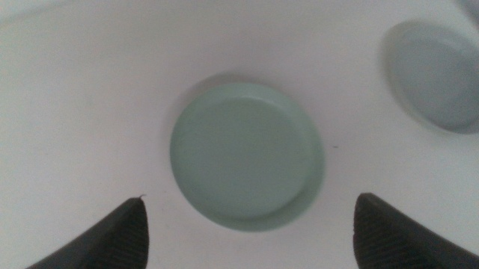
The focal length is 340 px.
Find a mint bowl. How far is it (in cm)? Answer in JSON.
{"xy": [247, 155], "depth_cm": 41.1}
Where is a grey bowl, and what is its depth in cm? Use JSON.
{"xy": [438, 71], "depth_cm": 52.7}
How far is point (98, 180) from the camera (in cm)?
37.8
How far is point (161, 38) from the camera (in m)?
0.46
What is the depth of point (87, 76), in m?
0.42
